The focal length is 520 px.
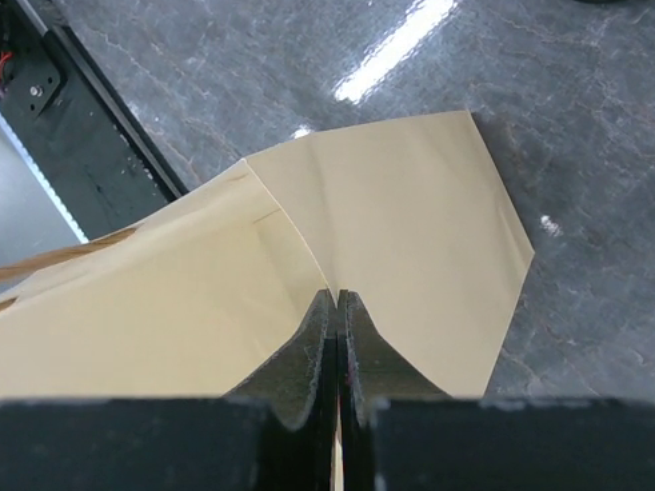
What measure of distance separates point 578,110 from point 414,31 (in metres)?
0.126

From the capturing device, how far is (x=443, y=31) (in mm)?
359

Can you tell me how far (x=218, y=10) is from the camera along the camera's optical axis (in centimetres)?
43.1

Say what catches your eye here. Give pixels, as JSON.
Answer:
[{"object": "bag", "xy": [388, 228]}]

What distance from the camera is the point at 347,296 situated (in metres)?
0.140

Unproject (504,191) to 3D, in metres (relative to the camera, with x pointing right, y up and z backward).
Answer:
(0.123, 0.038, -0.357)

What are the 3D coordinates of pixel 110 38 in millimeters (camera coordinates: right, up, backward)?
(-203, 194, -487)

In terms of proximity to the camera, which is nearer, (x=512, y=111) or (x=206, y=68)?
(x=512, y=111)

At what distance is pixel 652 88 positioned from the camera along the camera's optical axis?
0.313m

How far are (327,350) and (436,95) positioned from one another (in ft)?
1.009

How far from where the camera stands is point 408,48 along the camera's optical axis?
372 mm

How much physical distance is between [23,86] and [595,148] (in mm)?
541

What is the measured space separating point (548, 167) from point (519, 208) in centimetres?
3.5

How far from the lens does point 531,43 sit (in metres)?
0.337

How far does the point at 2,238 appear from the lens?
2.044 ft

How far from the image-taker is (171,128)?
0.479 meters

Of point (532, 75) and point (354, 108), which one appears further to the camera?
point (354, 108)
